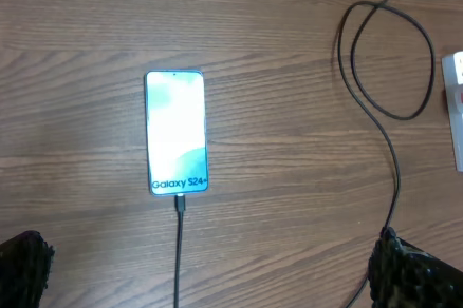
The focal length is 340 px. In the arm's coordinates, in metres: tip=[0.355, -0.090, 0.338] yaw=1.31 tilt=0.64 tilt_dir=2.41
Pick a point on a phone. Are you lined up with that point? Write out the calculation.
Phone: pixel (177, 132)
Going straight down, the gripper lands at: (122, 184)
Gap right in the picture ≈ 0.066 m
Gap up in the picture ≈ 0.066 m
Picture right, in the arm's axes = (cos(yaw), sin(yaw)) = (cos(1.31), sin(1.31)) = (0.258, 0.966)
Picture up, in the arm's axes = (-sin(yaw), cos(yaw)) = (-0.966, 0.258)
Move = gap right · picture right + gap up · picture up = 0.066 · (0.258, 0.966) + 0.066 · (-0.966, 0.258) = (-0.047, 0.081) m
New position = tip + move = (0.355, -0.090) + (-0.047, 0.081) = (0.308, -0.009) m
Length of the move = √((-0.047)² + 0.081²) = 0.094 m
Lined up (within 0.02 m)? 0.094 ≥ 0.02, so no
